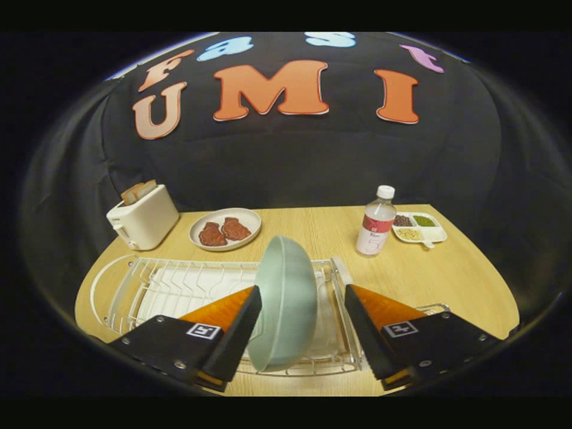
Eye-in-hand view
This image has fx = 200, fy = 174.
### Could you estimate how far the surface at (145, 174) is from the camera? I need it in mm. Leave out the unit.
722

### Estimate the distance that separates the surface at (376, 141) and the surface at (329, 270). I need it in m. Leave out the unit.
0.485

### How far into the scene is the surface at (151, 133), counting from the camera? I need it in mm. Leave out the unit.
594

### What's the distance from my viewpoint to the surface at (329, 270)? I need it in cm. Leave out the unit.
35.5

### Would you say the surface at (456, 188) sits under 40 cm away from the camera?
No.

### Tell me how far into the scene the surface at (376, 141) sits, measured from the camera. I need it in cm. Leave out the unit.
54.2

